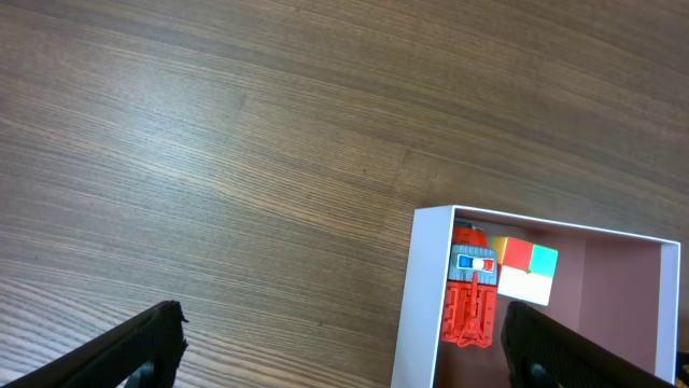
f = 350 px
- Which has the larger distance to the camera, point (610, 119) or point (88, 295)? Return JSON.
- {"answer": "point (610, 119)"}
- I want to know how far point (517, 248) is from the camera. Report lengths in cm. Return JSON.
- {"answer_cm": 30.1}
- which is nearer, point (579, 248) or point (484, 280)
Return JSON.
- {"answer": "point (484, 280)"}
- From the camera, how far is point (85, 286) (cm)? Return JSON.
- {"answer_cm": 30.7}
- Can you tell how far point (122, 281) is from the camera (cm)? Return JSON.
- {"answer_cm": 31.1}
